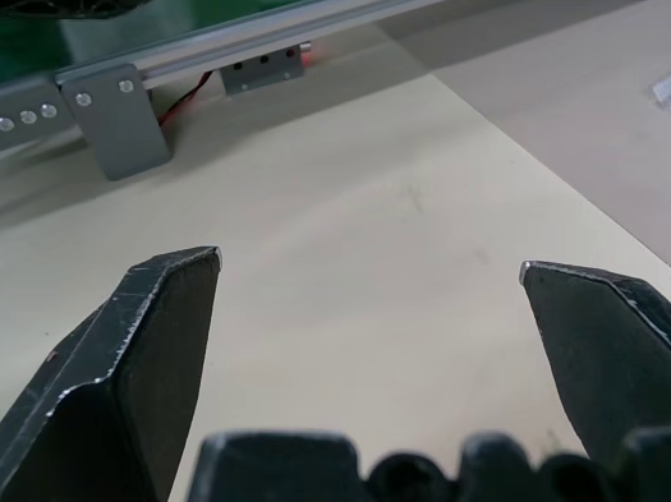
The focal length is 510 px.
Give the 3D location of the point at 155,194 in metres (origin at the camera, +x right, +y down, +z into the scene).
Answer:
(-0.109, -0.034, 0.304)

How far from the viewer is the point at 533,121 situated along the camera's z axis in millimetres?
324

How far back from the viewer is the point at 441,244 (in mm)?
258

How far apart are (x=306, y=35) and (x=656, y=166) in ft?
0.738

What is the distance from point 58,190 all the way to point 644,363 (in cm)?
33.0

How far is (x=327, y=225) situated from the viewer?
27.4cm

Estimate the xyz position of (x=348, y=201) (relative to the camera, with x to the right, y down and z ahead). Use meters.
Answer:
(0.007, -0.028, 0.287)

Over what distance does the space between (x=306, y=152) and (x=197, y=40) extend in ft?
0.301

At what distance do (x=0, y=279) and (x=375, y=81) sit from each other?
0.897 ft

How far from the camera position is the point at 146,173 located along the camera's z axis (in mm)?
320

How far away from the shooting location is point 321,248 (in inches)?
10.34

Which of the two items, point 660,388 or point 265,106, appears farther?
point 265,106

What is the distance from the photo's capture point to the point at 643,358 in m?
0.069

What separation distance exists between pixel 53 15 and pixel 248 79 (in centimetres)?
14.5

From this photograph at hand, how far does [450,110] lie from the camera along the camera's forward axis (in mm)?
341

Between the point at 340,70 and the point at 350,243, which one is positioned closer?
the point at 350,243

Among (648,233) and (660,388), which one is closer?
(660,388)

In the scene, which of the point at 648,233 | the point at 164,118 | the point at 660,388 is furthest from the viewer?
the point at 164,118

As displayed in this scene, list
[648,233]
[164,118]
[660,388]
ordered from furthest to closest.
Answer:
[164,118], [648,233], [660,388]

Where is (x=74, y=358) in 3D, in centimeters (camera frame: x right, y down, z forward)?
(-3.1, 1.3, 6.0)

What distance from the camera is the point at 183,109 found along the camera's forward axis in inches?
14.42

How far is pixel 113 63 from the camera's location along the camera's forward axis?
0.918 ft

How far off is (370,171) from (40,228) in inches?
7.71
